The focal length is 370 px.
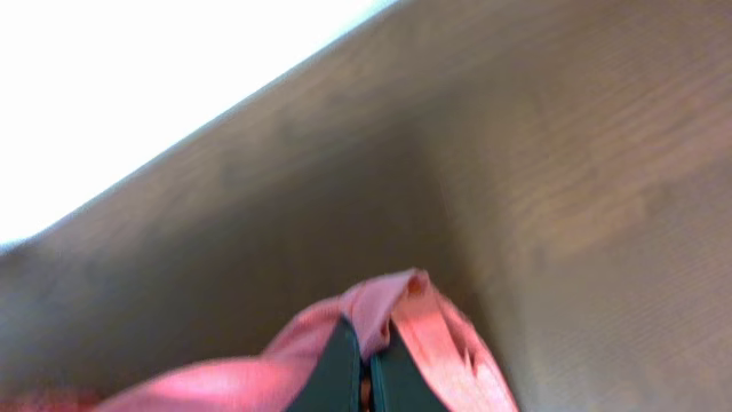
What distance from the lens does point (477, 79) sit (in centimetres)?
40.7

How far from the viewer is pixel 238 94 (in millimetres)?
469

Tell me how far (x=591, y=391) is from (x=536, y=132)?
0.806ft

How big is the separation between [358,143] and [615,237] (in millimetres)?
276

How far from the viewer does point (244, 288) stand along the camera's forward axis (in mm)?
441

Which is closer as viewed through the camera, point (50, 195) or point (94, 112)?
point (94, 112)

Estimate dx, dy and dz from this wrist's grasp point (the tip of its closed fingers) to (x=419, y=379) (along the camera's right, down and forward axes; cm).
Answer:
(1.0, -0.6, -3.4)

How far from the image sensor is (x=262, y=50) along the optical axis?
421 mm

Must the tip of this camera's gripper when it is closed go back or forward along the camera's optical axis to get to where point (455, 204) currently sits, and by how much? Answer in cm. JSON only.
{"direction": "forward", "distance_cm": 29.3}

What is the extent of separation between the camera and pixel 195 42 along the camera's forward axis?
374 millimetres

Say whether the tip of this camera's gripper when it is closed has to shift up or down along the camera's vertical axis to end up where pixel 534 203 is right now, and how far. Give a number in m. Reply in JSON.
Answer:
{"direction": "up", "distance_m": 0.036}

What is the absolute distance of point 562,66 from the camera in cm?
38.3

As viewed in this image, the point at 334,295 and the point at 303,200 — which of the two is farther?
the point at 303,200

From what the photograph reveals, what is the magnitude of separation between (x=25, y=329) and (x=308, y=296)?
448 millimetres

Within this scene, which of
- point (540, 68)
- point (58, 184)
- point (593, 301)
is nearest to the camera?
point (593, 301)

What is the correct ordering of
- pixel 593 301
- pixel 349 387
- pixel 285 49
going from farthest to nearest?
pixel 285 49, pixel 593 301, pixel 349 387

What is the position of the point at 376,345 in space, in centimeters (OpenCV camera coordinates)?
(0.3, 2.8, 7.4)

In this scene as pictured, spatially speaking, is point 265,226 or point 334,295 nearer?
point 334,295

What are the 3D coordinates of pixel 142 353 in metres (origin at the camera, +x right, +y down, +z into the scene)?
(-0.279, 0.188, 0.466)

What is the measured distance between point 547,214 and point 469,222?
0.07 m

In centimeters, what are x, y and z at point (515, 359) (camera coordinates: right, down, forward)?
(14.2, 14.5, 34.4)

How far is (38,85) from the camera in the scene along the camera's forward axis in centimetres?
34.2

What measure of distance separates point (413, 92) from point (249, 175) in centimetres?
22.5

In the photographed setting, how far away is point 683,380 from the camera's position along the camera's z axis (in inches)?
12.00

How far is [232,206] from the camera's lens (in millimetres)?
468

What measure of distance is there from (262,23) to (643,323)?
46.2 cm

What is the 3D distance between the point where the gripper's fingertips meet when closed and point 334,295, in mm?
321
